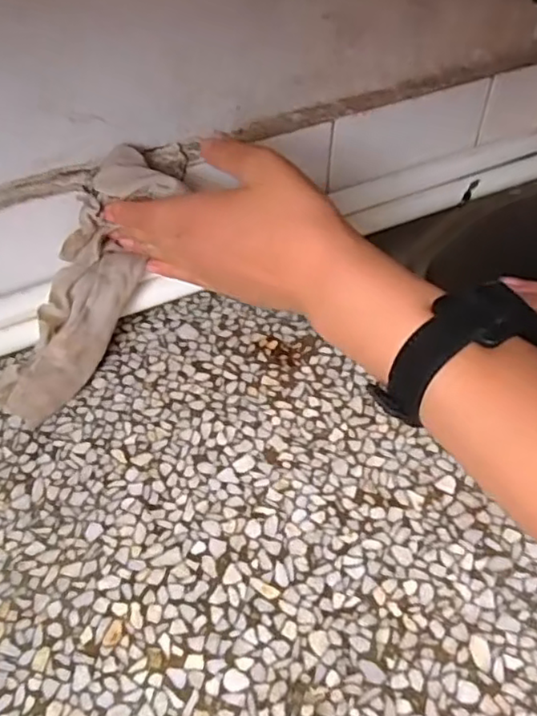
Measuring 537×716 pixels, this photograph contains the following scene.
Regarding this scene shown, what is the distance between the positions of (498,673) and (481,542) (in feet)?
0.21

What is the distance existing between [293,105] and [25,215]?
212 mm

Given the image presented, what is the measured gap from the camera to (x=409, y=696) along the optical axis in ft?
0.98

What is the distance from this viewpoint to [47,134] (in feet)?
1.26

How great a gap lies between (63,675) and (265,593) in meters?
0.10

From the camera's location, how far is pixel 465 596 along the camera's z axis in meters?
0.33

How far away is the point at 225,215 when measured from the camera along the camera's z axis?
34.8 cm

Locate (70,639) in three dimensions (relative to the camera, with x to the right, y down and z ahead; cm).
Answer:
(-9.8, 13.8, 30.8)

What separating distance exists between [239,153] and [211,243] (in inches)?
2.18

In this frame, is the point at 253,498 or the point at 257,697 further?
the point at 253,498

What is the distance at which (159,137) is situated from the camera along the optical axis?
423 millimetres

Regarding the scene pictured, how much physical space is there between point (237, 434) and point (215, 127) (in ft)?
0.72

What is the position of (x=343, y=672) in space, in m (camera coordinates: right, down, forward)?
(0.034, 0.147, 0.303)

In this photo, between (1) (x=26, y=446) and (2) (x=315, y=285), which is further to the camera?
(1) (x=26, y=446)

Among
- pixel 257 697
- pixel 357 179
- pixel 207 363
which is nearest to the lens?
pixel 257 697

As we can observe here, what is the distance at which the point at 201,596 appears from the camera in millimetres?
325

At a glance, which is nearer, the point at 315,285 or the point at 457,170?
the point at 315,285

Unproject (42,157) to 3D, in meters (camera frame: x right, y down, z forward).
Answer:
(-0.146, -0.130, 0.391)

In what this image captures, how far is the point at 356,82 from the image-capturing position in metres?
0.47

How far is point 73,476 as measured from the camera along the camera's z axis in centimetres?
37.0

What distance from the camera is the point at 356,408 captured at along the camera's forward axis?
40.9cm

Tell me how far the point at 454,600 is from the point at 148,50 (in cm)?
35.6

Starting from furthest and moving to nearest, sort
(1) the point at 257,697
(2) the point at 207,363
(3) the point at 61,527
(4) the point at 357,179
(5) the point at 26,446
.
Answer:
(4) the point at 357,179 → (2) the point at 207,363 → (5) the point at 26,446 → (3) the point at 61,527 → (1) the point at 257,697
